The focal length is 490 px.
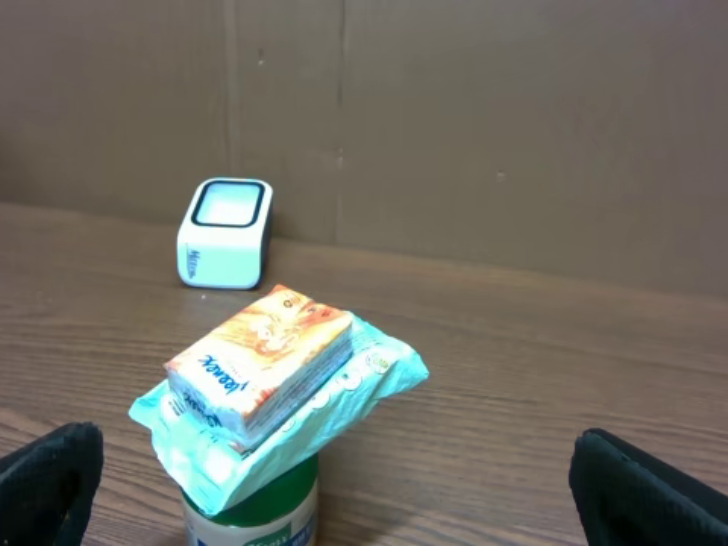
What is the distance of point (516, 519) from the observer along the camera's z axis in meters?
0.296

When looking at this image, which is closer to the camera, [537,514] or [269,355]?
[269,355]

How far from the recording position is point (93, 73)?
0.637m

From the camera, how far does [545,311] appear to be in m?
0.529

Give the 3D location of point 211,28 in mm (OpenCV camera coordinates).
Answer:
(-184, -296, 580)

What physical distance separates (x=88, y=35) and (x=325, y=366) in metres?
0.630

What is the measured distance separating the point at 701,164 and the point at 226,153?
552mm

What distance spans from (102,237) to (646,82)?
0.669 metres

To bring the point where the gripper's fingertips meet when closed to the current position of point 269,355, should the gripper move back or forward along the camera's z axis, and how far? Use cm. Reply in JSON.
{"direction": "forward", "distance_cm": 11.7}

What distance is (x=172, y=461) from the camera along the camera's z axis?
0.204 metres

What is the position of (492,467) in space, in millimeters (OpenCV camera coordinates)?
(85, 129, 331)

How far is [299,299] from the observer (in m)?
0.243

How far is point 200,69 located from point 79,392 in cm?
42.0

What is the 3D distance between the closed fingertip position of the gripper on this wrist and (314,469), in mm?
154

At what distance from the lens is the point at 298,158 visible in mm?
626

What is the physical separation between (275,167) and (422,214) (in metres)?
0.200

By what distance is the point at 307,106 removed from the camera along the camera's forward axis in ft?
1.953

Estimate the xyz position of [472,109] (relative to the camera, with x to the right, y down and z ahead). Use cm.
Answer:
(12.1, -18.4, 55.9)

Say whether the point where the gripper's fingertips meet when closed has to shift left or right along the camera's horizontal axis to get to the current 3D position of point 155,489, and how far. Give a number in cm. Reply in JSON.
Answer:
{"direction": "left", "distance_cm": 12.3}

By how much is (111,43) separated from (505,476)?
666 millimetres

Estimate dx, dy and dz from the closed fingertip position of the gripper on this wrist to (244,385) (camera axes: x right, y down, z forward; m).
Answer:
(-0.043, 0.011, 0.103)

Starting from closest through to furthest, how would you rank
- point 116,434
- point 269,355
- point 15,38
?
point 269,355, point 116,434, point 15,38

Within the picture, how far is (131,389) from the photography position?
14.76 inches

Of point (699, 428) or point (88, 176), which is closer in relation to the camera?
point (699, 428)

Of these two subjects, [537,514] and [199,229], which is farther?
[199,229]

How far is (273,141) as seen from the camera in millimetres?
623

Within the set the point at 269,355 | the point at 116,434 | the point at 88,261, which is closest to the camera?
the point at 269,355
